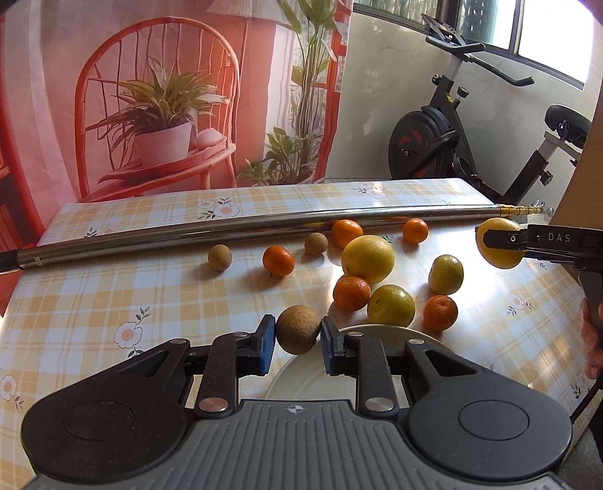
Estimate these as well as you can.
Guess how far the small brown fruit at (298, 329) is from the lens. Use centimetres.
about 13.8 cm

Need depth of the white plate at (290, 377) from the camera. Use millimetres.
about 203 mm

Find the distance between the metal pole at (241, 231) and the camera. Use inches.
about 13.4 in

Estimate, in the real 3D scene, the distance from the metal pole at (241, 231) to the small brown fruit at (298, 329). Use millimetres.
about 225 mm

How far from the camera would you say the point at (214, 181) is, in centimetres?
about 71.5 cm

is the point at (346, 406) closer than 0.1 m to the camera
yep

